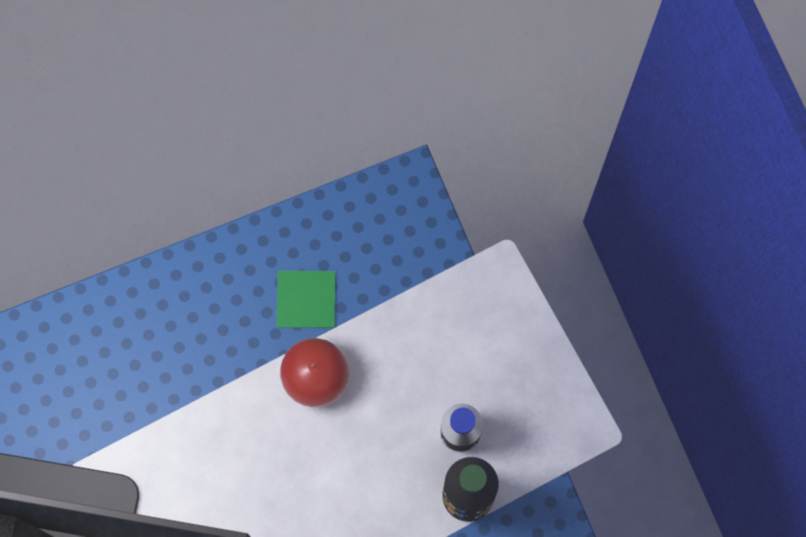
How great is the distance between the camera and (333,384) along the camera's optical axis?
230.3cm

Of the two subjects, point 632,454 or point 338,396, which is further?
point 632,454

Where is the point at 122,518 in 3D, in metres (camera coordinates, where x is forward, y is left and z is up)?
(1.842, 0.269, -0.239)

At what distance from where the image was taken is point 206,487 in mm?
2341

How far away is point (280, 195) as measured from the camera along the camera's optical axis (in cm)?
333.8

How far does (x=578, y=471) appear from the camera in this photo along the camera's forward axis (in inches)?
127.10

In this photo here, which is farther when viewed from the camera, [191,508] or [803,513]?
[803,513]

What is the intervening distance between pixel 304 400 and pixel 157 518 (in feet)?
1.602

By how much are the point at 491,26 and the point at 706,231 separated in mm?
997

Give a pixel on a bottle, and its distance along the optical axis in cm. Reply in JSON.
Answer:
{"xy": [461, 428], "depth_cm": 224.8}

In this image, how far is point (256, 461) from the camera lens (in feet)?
7.702

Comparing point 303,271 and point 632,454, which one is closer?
point 303,271

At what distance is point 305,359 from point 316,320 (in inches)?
3.80

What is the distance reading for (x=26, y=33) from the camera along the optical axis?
340.6cm

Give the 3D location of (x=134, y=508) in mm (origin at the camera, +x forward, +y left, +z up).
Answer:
(2325, 324, -290)

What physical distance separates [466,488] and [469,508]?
0.173ft

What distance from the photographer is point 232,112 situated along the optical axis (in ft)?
11.064

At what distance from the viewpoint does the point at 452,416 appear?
2251 mm
